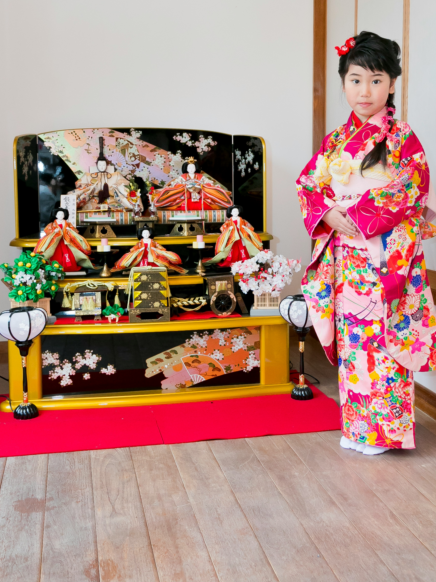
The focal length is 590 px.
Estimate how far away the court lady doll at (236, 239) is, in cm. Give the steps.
Opposite edges: (238, 204), (212, 264)
Real size ≈ 31.4 cm
Size in pixels = √((238 − 212)² + (264 − 204)²) = 65 px
Distance = focal length × real size ÷ size in pixels = 590 × 31.4 ÷ 65 = 285.0 cm
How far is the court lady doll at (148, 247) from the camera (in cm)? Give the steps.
Opposite edges: (111, 268), (186, 271)
Real size ≈ 35.3 cm
Size in pixels = √((186 − 111)² + (271 − 268)²) = 75 px
Distance = focal length × real size ÷ size in pixels = 590 × 35.3 ÷ 75 = 277.7 cm
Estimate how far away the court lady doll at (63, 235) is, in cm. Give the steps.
Opposite edges: (41, 236), (93, 268)
Real size ≈ 28.6 cm
Size in pixels = √((93 − 41)² + (268 − 236)²) = 61 px
Distance = focal length × real size ÷ size in pixels = 590 × 28.6 ÷ 61 = 276.6 cm
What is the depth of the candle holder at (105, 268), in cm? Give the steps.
Opposite edges: (104, 245), (104, 277)
Real size ≈ 15.3 cm
Size in pixels = 277 − 245 = 32 px
Distance = focal length × real size ÷ size in pixels = 590 × 15.3 ÷ 32 = 282.1 cm
